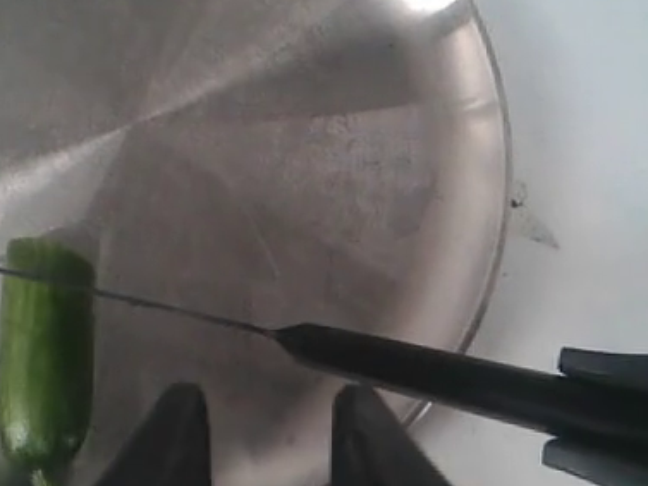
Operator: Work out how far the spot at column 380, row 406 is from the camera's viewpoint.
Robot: In camera coordinates, the spot at column 380, row 406 has a depth of 10.7 cm.
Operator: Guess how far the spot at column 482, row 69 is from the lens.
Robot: The estimated depth of the spot at column 482, row 69 from the camera is 31.8 cm.
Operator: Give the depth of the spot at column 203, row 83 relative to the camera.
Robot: In camera coordinates, the spot at column 203, row 83 has a depth of 28.8 cm.
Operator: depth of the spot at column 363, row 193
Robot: Relative to the camera, the spot at column 363, row 193 sits at a depth of 29.8 cm.
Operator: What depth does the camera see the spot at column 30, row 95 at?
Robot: Judging by eye, the spot at column 30, row 95 is 26.8 cm from the camera.
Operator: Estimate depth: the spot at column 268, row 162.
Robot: The spot at column 268, row 162 sits 29.0 cm from the camera.
